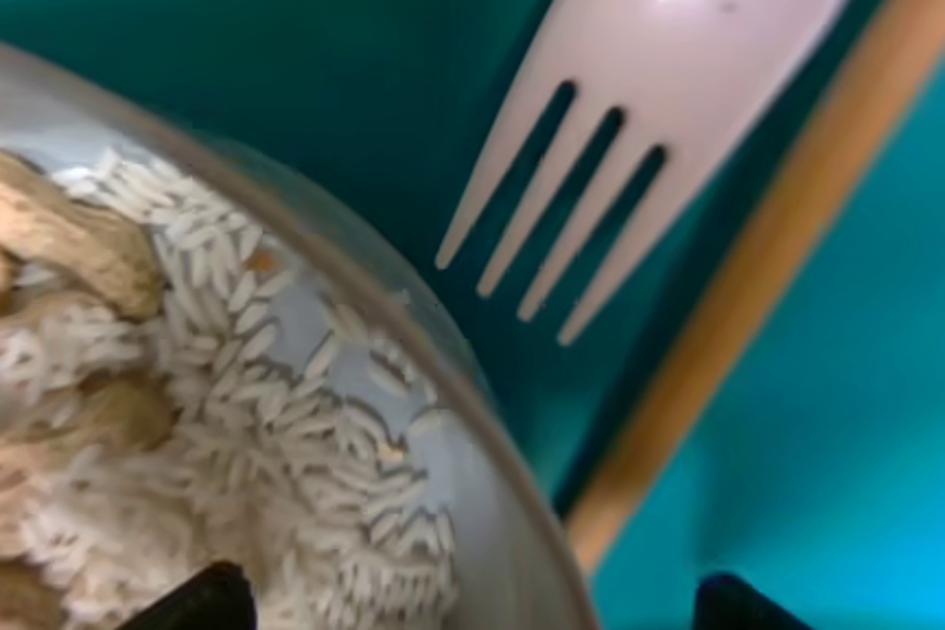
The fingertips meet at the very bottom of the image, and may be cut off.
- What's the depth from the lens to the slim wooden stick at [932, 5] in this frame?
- 6.7 cm
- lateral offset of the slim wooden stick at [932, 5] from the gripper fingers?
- right by 4.5 cm
